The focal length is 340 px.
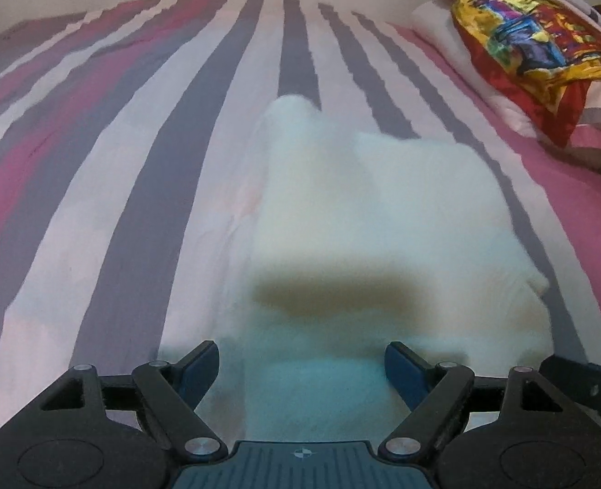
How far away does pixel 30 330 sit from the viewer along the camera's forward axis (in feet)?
0.45

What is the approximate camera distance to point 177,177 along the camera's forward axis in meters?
0.23

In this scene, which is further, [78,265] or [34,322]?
[78,265]

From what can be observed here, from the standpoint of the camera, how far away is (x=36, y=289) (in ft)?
0.50

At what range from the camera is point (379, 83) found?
43.7 cm

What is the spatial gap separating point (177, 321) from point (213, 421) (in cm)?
5.3

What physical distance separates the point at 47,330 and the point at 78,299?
2.5cm

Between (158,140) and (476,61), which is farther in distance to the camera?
(476,61)

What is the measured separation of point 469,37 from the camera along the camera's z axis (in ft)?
1.68

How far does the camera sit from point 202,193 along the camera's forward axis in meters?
0.23

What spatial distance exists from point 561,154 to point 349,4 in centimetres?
75.7

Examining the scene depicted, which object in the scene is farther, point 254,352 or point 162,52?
point 162,52

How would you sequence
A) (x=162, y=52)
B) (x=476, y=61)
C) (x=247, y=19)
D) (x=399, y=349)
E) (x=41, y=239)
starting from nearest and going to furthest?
(x=399, y=349) → (x=41, y=239) → (x=162, y=52) → (x=476, y=61) → (x=247, y=19)

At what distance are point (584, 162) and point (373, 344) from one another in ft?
2.08

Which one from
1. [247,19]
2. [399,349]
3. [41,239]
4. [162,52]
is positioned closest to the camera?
[399,349]

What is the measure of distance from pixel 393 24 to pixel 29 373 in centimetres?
112.8

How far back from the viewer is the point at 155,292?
172mm

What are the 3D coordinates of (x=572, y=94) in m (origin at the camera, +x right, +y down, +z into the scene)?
(0.406, -0.234, 0.354)

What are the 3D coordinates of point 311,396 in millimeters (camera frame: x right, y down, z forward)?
(5, 70, 147)

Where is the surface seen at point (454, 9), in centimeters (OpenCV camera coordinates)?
(32.8, -51.5, 55.5)

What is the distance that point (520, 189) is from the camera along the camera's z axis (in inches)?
12.56

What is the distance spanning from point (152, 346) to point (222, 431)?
0.176 ft

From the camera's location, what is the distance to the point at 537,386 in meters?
0.07
